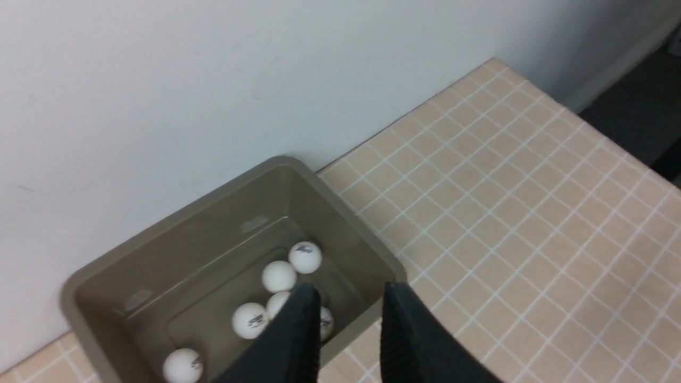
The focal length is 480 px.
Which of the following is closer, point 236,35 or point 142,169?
point 236,35

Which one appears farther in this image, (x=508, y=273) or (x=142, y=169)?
(x=508, y=273)

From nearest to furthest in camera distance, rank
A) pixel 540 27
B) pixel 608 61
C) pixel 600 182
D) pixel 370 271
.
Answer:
pixel 370 271
pixel 600 182
pixel 540 27
pixel 608 61

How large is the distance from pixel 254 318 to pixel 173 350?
0.324 ft

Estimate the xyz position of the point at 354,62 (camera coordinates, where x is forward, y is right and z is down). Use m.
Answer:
(0.568, 0.014, -0.160)

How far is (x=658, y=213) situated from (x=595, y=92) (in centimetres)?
123.2

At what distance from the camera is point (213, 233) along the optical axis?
1.875ft

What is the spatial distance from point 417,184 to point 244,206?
10.02 inches

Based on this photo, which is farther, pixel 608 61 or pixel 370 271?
pixel 608 61

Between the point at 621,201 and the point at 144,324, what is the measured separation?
66.7 centimetres

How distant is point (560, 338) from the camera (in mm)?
585

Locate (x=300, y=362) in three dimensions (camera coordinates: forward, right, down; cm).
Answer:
(8.0, -0.7, 2.7)

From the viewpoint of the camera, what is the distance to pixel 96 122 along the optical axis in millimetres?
383

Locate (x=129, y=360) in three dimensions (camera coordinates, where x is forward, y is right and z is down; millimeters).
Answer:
(493, -217, 166)

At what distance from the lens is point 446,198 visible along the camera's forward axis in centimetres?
68.5

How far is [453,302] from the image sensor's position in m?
0.599

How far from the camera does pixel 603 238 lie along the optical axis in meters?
0.669

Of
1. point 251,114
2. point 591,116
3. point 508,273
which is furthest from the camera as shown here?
point 591,116

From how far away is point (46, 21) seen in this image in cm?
30.3

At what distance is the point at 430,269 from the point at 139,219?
13.95 inches

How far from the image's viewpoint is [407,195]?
26.88 inches

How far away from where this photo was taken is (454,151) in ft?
2.407

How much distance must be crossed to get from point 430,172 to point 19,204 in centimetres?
50.6
